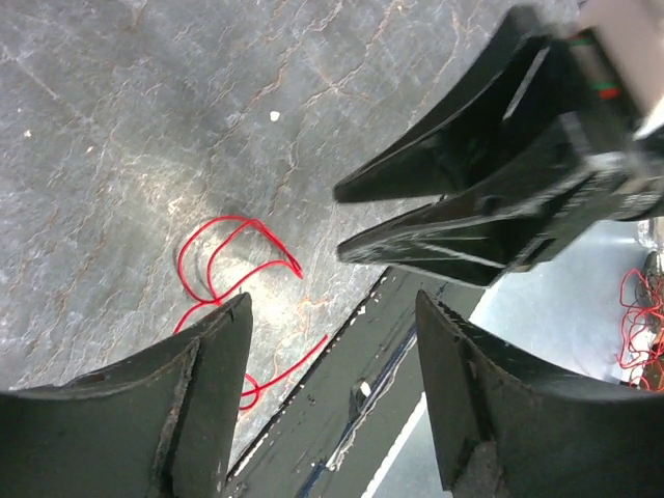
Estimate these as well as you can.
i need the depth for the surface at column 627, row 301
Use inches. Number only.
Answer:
25.7
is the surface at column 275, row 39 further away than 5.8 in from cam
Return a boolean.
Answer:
True
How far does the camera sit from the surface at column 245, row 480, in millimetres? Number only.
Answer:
270
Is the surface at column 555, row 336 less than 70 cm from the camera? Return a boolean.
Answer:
True
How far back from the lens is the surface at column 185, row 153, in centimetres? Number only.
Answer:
23.7
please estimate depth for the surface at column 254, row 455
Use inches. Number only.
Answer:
10.8
